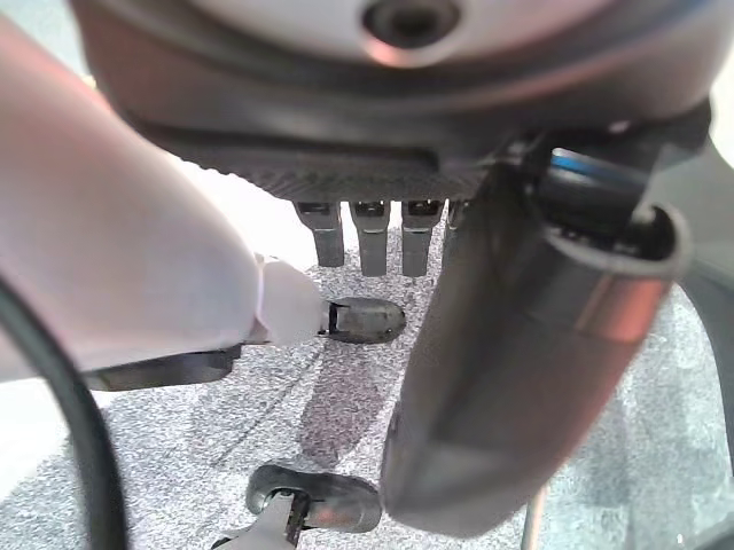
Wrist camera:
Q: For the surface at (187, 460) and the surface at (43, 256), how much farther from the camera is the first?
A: 0.424 m
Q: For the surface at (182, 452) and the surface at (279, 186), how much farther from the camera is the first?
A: 0.430 m
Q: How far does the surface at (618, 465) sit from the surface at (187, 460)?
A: 0.642 m
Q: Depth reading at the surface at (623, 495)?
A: 0.518 m
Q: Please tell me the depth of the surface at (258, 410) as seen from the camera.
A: 0.518 m
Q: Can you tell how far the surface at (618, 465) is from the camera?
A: 0.522 m
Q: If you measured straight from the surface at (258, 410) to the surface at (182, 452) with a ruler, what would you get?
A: 0.122 m
